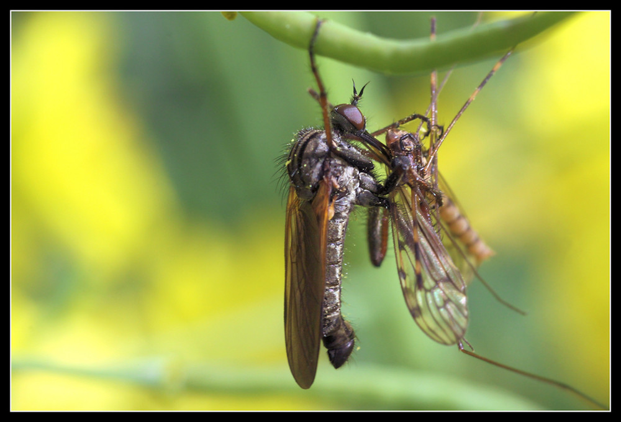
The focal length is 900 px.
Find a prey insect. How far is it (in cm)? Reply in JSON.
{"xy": [426, 227], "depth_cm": 4.3}
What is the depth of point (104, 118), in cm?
5.6
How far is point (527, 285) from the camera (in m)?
0.058
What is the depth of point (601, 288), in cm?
5.5
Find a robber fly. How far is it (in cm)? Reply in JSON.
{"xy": [321, 232], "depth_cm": 4.4}
